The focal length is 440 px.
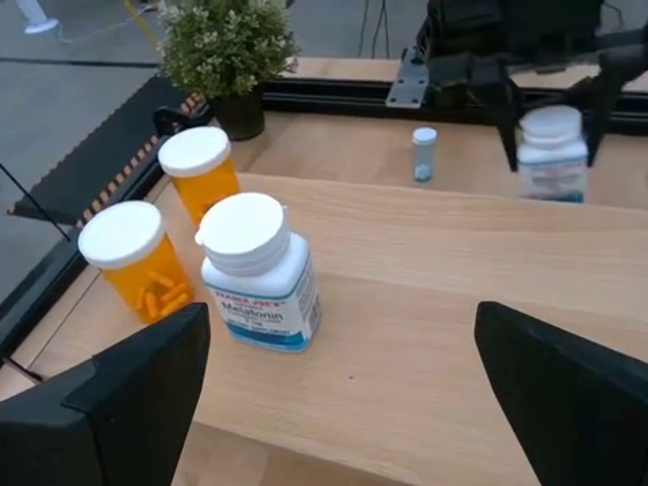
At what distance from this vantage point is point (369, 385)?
227mm

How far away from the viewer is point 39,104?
9.205ft

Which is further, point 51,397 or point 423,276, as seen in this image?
point 423,276

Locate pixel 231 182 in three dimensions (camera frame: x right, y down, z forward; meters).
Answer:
(-0.062, -0.040, 0.291)

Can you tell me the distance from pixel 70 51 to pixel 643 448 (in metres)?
4.220

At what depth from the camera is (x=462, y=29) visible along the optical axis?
1.758 feet

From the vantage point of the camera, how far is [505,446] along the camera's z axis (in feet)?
0.658

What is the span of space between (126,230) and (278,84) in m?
0.554

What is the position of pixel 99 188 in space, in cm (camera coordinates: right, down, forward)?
(-109.6, -26.6, 206.5)

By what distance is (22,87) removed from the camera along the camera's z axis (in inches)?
120.15

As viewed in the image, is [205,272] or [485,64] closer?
[205,272]

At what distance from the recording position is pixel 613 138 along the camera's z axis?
0.566 meters

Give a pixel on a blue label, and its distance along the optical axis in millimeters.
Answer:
(266, 315), 216 millimeters

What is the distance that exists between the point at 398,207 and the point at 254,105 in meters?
0.380

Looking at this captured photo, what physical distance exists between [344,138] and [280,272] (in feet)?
1.519

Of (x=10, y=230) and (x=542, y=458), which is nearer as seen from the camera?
(x=542, y=458)

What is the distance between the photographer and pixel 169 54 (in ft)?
1.753

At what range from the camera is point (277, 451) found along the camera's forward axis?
0.708 feet
